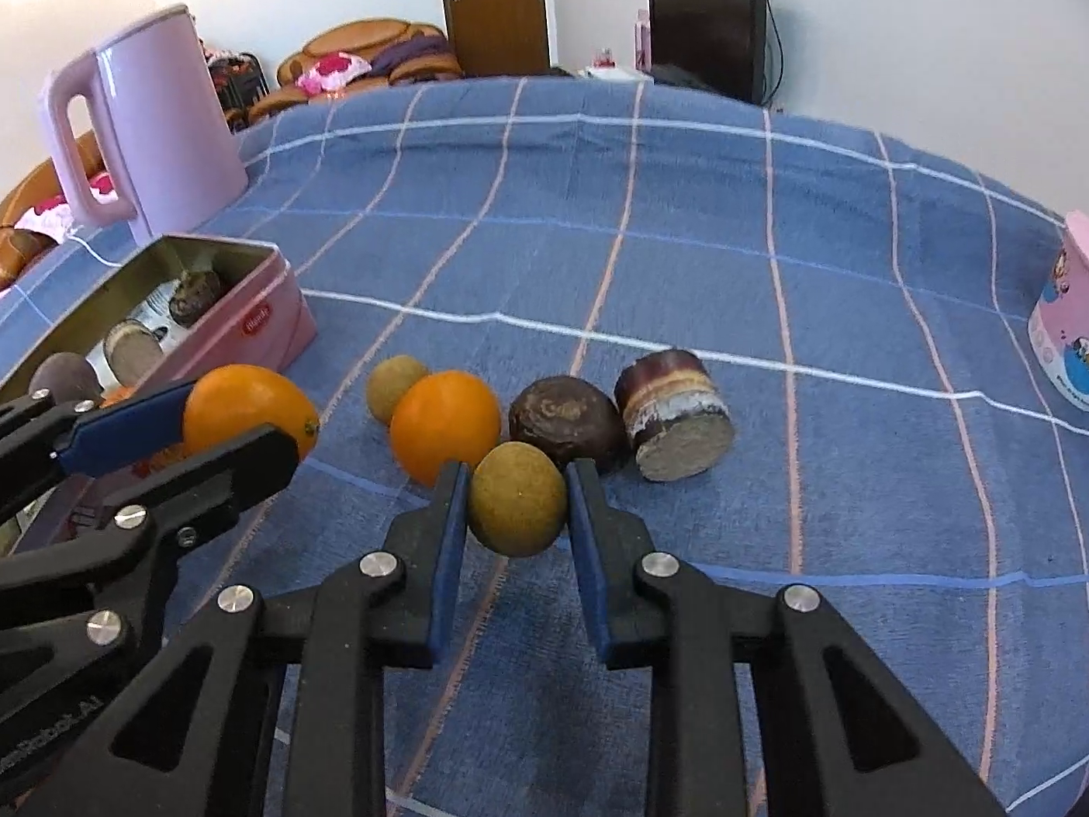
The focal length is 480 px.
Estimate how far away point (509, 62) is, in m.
3.68
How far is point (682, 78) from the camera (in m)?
1.55
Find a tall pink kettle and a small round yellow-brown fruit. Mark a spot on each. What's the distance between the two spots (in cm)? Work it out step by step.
Tall pink kettle: at (151, 125), depth ≈ 29.1 cm
Small round yellow-brown fruit: at (517, 499), depth ≈ 10.6 cm
Difference across the image ≈ 38.9 cm
Depth difference = 29.1 - 10.6 = 18.5 cm
Straight-line distance = √(difference across the image² + depth difference²) = √(38.9² + 18.5²) = 43.1 cm
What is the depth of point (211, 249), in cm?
23.1
